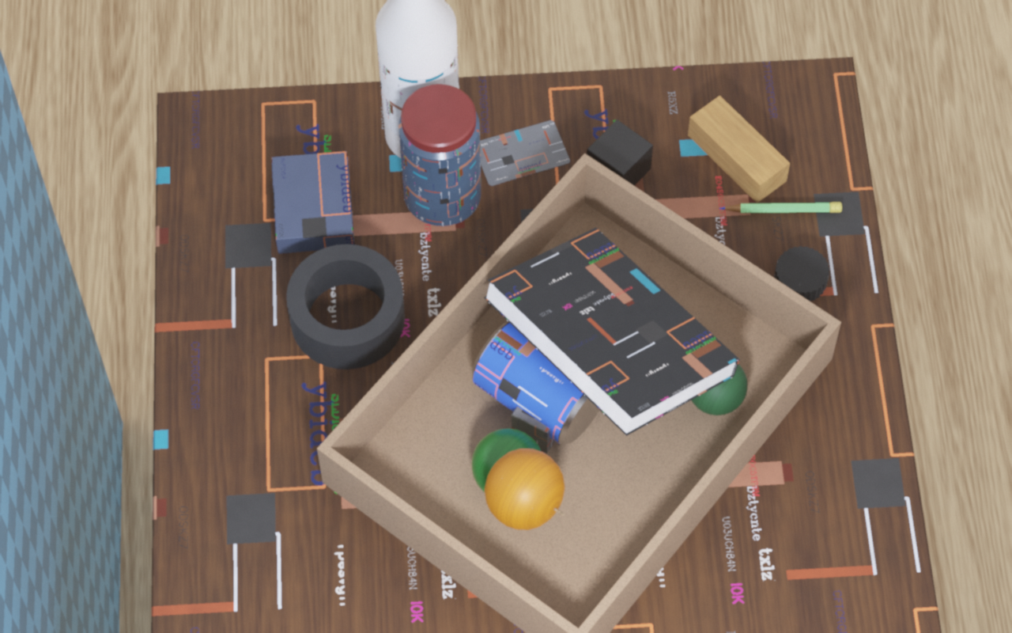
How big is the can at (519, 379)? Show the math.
Real size ≈ 12.1 cm
Opposite edges: (484, 346), (579, 435)
Size in pixels = √((579 - 484)² + (435 - 346)²) = 130 px
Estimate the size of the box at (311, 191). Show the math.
Real size ≈ 9.9 cm
Opposite edges: (308, 154), (316, 250)
Size in pixels = √((316 - 308)² + (250 - 154)²) = 96 px
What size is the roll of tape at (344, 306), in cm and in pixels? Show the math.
Real size ≈ 12.1 cm
Opposite edges: (340, 244), (350, 369)
Size in pixels = √((350 - 340)² + (369 - 244)²) = 125 px
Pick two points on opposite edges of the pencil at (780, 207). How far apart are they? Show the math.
Real size ≈ 11.8 cm
Opposite edges: (721, 207), (841, 207)
Size in pixels = 841 - 721 = 120 px
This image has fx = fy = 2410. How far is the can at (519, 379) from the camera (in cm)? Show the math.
Depth = focal length · real size / size in pixels = 2410 · 12.1 / 130 = 224.3 cm
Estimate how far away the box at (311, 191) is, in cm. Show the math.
Depth = focal length · real size / size in pixels = 2410 · 9.9 / 96 = 248.5 cm
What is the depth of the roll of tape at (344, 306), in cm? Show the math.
Depth = focal length · real size / size in pixels = 2410 · 12.1 / 125 = 233.3 cm
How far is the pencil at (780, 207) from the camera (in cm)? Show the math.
Depth = focal length · real size / size in pixels = 2410 · 11.8 / 120 = 237.0 cm
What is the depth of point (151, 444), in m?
3.128
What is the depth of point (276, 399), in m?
2.293
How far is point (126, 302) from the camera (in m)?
3.227
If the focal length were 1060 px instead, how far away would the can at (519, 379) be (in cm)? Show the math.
Depth = focal length · real size / size in pixels = 1060 · 12.1 / 130 = 98.7 cm
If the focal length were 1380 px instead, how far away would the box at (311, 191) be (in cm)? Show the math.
Depth = focal length · real size / size in pixels = 1380 · 9.9 / 96 = 142.3 cm
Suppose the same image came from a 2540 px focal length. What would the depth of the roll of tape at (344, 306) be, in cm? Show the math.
Depth = focal length · real size / size in pixels = 2540 · 12.1 / 125 = 245.9 cm
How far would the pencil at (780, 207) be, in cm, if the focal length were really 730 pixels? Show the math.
Depth = focal length · real size / size in pixels = 730 · 11.8 / 120 = 71.8 cm
